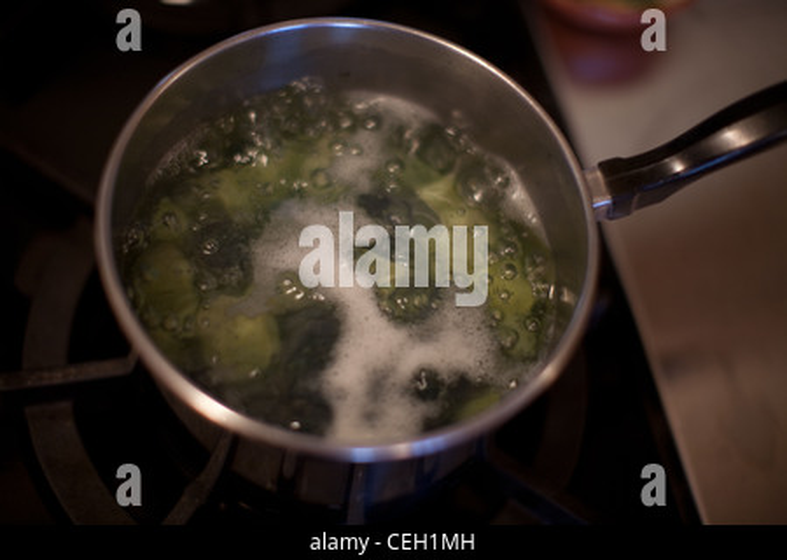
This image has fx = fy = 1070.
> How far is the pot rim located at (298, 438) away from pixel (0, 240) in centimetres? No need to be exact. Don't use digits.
twenty-four centimetres
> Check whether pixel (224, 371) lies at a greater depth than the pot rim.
yes
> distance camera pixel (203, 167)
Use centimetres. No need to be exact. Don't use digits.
fifty centimetres
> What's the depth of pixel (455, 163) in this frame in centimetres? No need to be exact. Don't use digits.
fifty-three centimetres
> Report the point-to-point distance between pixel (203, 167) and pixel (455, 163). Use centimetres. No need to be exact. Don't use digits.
twelve centimetres
